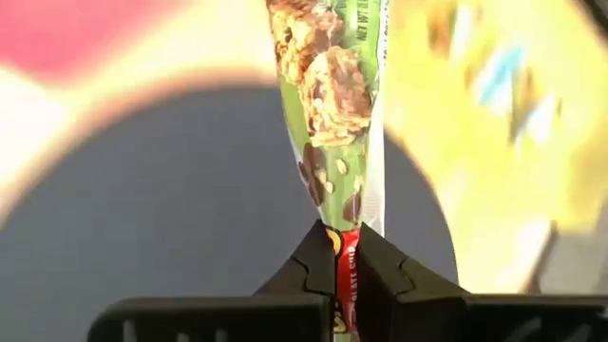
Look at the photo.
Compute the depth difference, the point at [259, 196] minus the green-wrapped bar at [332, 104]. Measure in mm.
149
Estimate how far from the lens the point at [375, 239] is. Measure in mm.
85
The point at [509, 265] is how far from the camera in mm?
326
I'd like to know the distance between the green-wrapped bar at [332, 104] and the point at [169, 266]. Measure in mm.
178
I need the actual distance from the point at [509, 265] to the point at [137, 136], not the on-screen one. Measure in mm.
373
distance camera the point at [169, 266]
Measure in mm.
205
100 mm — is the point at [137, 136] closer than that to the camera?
No.
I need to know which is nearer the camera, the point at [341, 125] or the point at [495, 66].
point at [341, 125]
